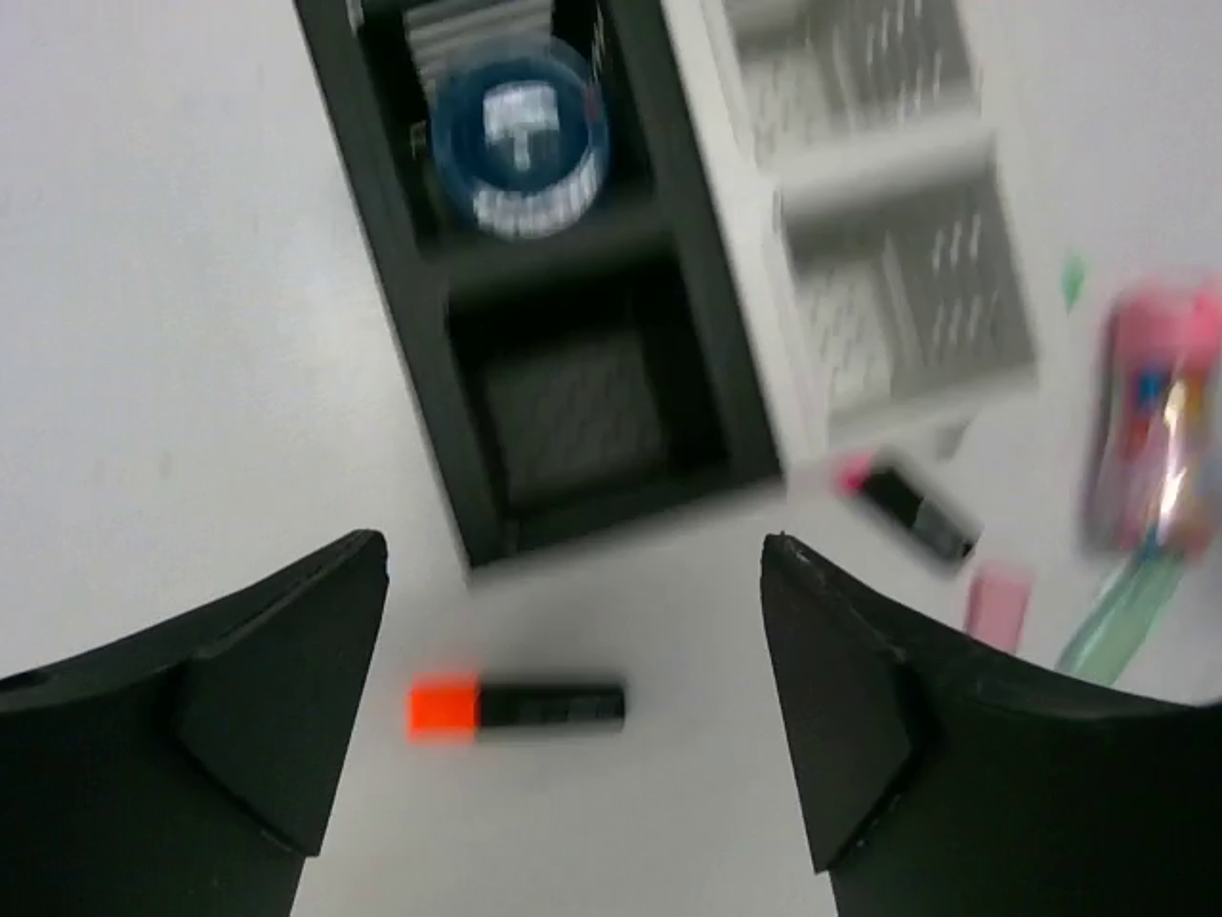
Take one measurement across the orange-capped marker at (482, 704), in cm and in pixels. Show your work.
Actual span ≈ 10.2 cm
Endpoints: (407, 710), (623, 694)
Apparent span = sqrt((623 - 407)^2 + (710 - 694)^2) = 217 px
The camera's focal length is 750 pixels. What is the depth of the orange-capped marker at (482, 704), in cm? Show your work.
Depth = focal length * actual span / apparent span = 750 * 10.2 / 217 = 35.3 cm
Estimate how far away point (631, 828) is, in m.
0.38
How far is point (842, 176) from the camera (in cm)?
23.8
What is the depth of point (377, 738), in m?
0.37
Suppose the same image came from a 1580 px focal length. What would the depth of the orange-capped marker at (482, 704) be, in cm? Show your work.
Depth = focal length * actual span / apparent span = 1580 * 10.2 / 217 = 74.3 cm
